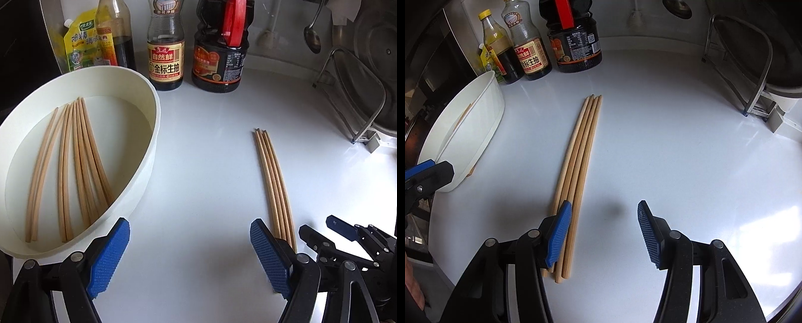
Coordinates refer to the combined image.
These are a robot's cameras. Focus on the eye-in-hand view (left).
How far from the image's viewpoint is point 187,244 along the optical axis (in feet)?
0.61

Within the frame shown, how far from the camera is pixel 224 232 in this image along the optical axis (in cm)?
19.9

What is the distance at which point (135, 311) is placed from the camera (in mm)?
136

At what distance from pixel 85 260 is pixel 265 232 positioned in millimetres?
99

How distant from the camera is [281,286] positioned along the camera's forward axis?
0.210 ft

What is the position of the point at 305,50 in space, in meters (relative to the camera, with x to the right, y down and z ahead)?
(0.302, -0.314, 0.373)

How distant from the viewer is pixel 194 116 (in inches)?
11.74

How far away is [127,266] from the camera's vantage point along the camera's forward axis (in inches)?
6.46

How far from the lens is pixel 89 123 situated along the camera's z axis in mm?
236

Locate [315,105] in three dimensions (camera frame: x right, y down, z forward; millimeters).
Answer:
(298, -147, 378)

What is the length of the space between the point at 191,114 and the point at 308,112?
0.889 feet

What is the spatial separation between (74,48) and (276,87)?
48.8 cm

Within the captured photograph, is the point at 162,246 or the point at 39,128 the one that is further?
the point at 39,128

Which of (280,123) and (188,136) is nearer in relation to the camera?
(188,136)

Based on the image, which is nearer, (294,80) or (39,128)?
(39,128)

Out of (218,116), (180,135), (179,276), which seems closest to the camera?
(179,276)

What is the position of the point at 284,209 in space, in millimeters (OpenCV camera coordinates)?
(114, 62, 216)

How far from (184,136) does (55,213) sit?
0.686ft

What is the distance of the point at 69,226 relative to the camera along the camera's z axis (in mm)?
153

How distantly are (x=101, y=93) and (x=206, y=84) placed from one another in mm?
195

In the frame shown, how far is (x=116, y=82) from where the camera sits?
0.25 metres

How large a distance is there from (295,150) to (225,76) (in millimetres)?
180

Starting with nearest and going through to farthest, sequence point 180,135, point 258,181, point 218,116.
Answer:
1. point 258,181
2. point 180,135
3. point 218,116
